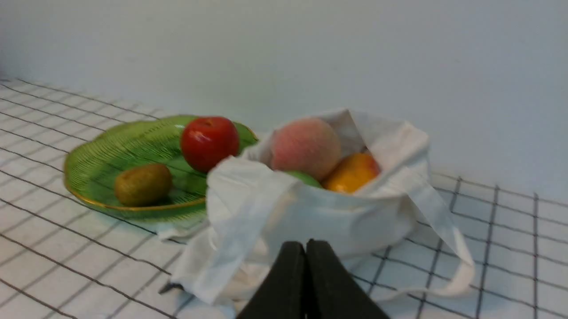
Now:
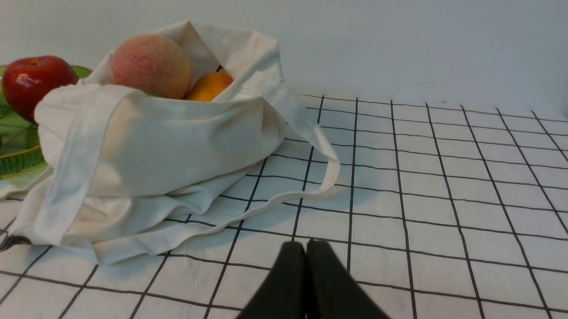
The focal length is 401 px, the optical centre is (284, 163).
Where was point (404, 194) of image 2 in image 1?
[539, 309]
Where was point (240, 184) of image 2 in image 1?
[366, 264]
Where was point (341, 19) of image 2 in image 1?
[492, 107]
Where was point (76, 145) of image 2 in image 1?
[243, 222]
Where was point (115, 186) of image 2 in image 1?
[261, 255]
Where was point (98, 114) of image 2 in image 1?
[265, 199]
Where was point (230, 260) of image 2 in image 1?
out of view
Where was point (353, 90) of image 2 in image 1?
[492, 175]
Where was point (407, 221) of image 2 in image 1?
out of view
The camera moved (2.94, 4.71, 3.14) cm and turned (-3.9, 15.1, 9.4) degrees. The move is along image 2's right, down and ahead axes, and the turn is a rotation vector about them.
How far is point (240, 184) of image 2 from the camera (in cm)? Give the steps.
Same point in image 1: (366, 264)
Lens distortion: small
With the camera's turn undone = (366, 264) rotated by (3.9, -15.1, -9.4) degrees = (272, 228)
Disparity in y = 228 - 184 = 44 px
Pixels from centre = 228 - 163 = 65 px
Depth = (focal length · move down - pixels from centre · move ahead) / disparity = (401 · 4.71 - 65 · 3.14) / 44 = (1888.71 - 204.1) / 44 = 1684.61 / 44 = 38.3 cm
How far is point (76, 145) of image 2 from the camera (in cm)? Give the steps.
Same point in image 1: (243, 222)
Lens distortion: small
With the camera's turn undone = (243, 222) rotated by (3.9, -15.1, -9.4) degrees = (141, 212)
Disparity in y = 212 - 145 = 67 px
Pixels from centre = 212 - 163 = 49 px
Depth = (focal length · move down - pixels from centre · move ahead) / disparity = (401 · 4.71 - 49 · 3.14) / 67 = (1888.71 - 153.86) / 67 = 1734.85 / 67 = 25.9 cm
